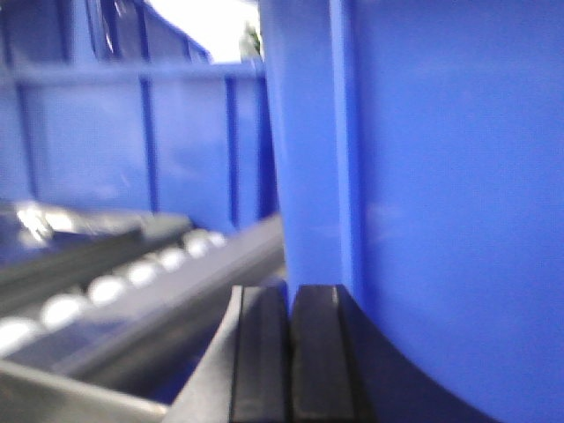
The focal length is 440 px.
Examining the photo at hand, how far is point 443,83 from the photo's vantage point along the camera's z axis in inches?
5.14

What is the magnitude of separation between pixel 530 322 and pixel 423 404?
87 millimetres

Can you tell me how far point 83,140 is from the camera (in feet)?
1.640

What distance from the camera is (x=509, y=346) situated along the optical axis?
13.9 cm

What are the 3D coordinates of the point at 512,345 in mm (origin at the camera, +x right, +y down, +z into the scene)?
(72, 47, 138)

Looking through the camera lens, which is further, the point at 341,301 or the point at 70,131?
the point at 70,131

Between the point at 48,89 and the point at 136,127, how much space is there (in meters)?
0.125

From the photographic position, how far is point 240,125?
0.434 metres

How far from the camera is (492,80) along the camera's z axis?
0.405 feet

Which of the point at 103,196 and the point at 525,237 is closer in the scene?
the point at 525,237

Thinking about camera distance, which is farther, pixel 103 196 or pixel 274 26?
pixel 103 196

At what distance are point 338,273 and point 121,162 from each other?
1.283 feet

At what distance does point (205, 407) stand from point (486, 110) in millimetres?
108

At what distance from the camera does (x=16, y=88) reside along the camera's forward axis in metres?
0.519

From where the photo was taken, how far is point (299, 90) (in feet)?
0.485

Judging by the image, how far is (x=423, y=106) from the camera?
0.135 m

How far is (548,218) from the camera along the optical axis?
12.3cm

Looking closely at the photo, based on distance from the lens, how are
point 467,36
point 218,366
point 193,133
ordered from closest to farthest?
point 218,366 → point 467,36 → point 193,133

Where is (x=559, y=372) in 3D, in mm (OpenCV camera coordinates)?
(85, 54, 135)

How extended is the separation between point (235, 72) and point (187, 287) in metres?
0.230

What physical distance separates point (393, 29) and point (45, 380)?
17.9 centimetres

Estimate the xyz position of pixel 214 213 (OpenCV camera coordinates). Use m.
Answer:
(-0.072, 0.016, 0.456)

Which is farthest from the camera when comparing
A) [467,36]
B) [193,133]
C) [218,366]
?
[193,133]
